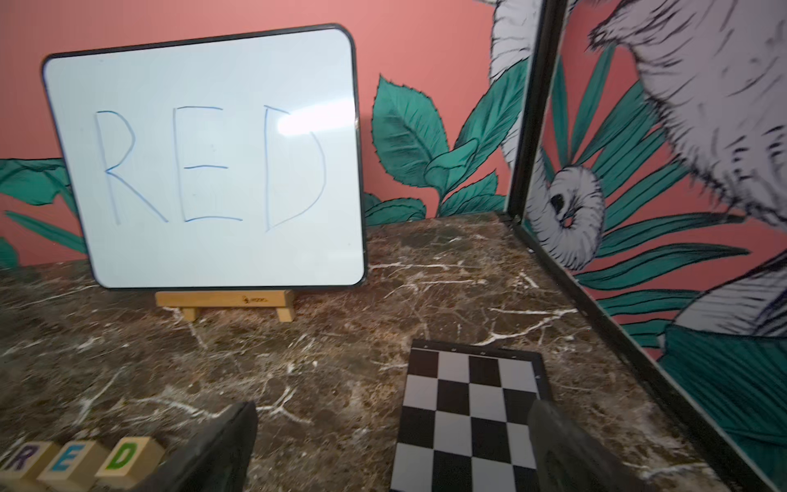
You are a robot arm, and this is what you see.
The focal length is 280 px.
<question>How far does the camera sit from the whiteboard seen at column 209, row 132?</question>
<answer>353mm</answer>
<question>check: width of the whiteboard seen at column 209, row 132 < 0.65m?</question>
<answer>yes</answer>
